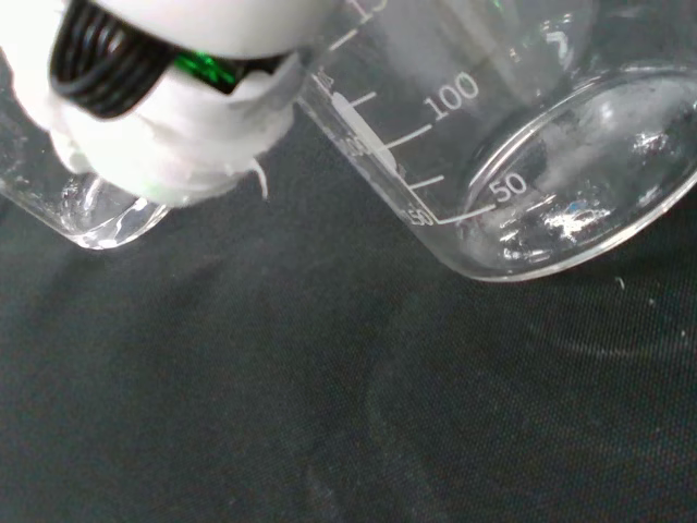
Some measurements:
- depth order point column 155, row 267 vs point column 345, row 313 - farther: Point column 155, row 267
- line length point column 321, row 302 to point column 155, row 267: 7.5 cm
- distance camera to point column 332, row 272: 17.2 cm
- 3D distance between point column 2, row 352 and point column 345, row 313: 14.4 cm
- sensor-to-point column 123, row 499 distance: 16.5 cm
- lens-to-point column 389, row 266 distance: 16.3 cm
